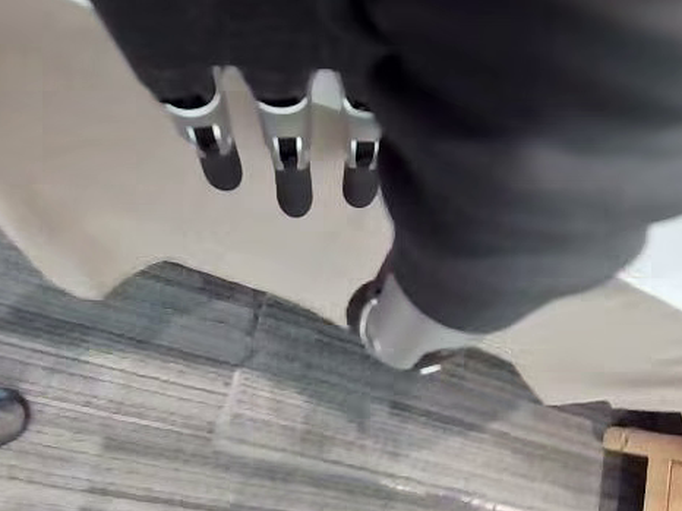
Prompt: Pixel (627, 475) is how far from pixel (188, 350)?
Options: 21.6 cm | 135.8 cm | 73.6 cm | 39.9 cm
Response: 73.6 cm

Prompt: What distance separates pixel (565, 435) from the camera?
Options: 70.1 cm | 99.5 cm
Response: 70.1 cm

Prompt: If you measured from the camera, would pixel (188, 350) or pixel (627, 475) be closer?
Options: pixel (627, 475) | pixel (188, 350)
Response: pixel (188, 350)

